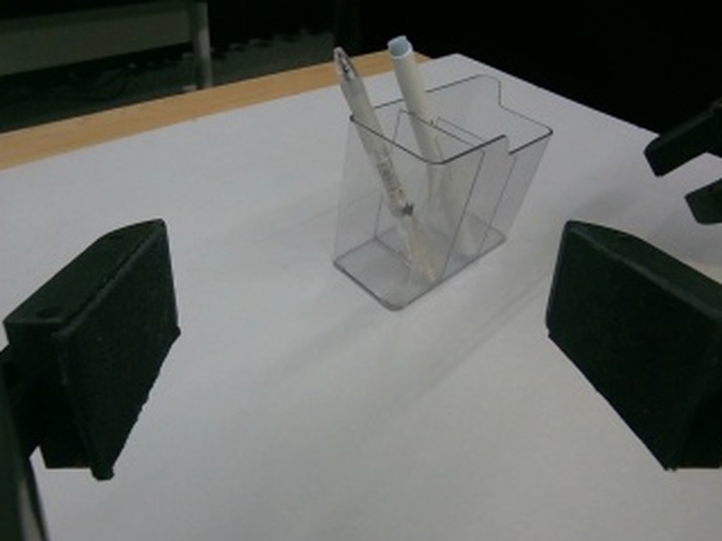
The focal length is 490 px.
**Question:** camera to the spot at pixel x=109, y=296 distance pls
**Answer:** 2.9 in

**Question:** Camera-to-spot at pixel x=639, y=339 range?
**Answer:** 3.3 in

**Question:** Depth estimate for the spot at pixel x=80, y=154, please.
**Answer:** 15.1 in

